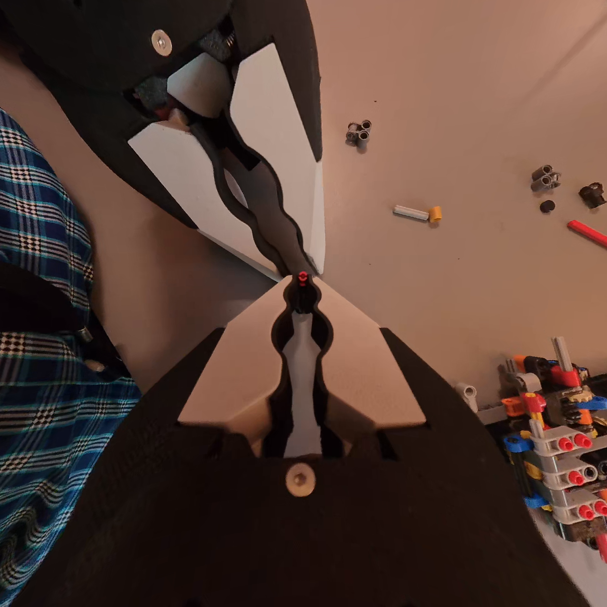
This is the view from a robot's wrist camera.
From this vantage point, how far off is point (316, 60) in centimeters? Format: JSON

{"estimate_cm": 9.2}

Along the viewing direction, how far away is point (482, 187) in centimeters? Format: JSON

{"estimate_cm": 17.7}

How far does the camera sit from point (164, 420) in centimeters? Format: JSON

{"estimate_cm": 6.3}

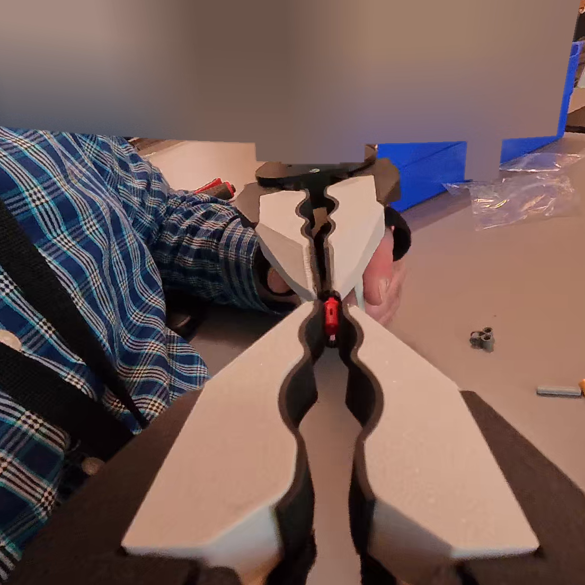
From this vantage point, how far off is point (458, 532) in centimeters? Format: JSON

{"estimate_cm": 5.9}

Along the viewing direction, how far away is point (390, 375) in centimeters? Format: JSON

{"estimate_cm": 9.5}

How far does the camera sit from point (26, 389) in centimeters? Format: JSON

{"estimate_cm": 17.2}

